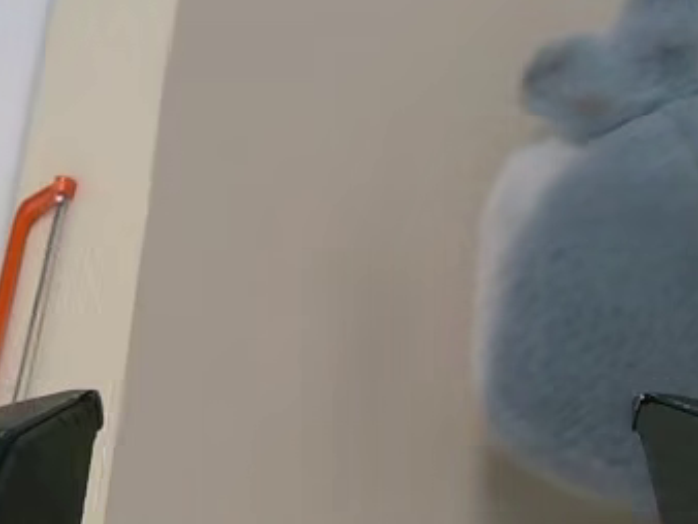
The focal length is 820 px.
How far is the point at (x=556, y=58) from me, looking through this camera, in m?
About 0.160 m.
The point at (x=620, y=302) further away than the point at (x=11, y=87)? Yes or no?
no
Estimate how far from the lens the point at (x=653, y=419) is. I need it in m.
The point at (x=653, y=419) sits about 0.106 m away.
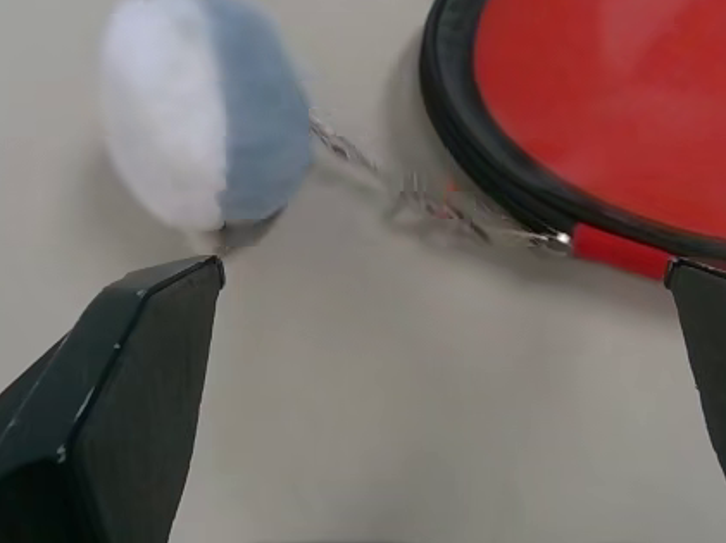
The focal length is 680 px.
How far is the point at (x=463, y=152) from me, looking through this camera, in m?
About 0.222 m.
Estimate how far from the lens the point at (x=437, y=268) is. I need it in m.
The point at (x=437, y=268) sits about 0.220 m away.
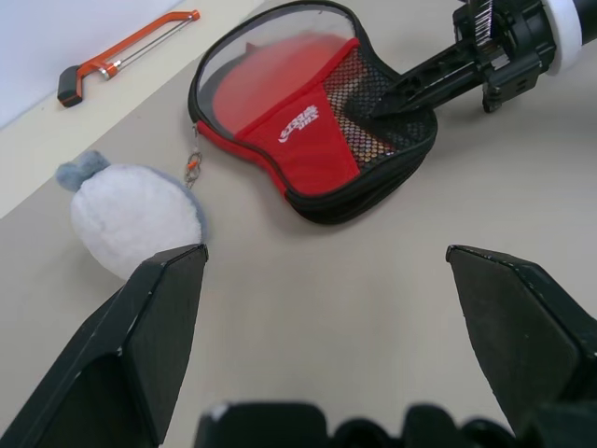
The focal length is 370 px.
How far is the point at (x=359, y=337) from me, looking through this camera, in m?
About 0.212 m.
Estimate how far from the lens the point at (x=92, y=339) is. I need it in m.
The point at (x=92, y=339) sits about 0.060 m away.
